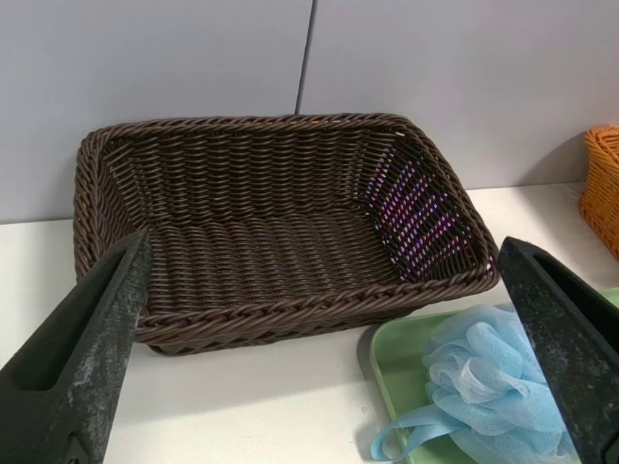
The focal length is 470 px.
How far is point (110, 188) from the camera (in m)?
0.368
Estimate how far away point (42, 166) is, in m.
0.393
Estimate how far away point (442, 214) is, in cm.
39.2
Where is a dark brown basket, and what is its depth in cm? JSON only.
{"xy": [309, 217], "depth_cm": 46.9}
